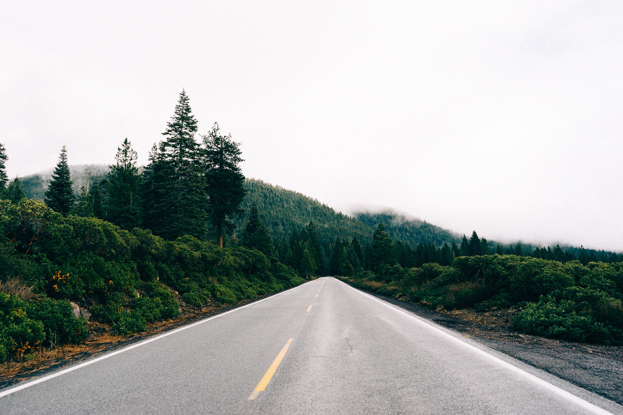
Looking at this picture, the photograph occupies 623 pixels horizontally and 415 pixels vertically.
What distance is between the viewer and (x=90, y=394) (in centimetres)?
391

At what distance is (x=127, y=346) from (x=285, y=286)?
92.0 ft

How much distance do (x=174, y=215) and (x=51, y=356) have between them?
21068 mm

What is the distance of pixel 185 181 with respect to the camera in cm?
2700

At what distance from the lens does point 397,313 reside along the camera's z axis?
11.2 metres

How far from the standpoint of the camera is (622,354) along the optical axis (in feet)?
18.6

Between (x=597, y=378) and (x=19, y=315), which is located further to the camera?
(x=19, y=315)

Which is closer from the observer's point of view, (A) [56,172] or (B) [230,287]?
(B) [230,287]

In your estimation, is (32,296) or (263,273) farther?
(263,273)

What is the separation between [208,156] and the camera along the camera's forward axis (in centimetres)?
3194

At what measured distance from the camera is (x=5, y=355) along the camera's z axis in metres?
5.43

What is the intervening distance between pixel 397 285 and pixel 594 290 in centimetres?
1628

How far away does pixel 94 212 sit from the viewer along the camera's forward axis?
47.8m

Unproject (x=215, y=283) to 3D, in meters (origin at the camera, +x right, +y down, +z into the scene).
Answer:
(-6.09, 4.85, 17.81)

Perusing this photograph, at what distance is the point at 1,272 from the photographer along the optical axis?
695 centimetres

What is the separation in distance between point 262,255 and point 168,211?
10.3 m

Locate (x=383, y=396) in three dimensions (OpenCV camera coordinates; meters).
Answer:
(0.92, 2.42, 3.60)

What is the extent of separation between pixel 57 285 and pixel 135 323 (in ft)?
7.75

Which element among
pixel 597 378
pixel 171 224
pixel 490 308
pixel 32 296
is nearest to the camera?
pixel 597 378

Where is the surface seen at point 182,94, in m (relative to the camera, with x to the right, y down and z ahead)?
(-13.91, -12.19, 30.23)

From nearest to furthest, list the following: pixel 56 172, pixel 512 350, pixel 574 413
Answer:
pixel 574 413 < pixel 512 350 < pixel 56 172

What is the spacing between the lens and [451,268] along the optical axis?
16438 mm

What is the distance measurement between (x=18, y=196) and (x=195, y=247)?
6063 centimetres
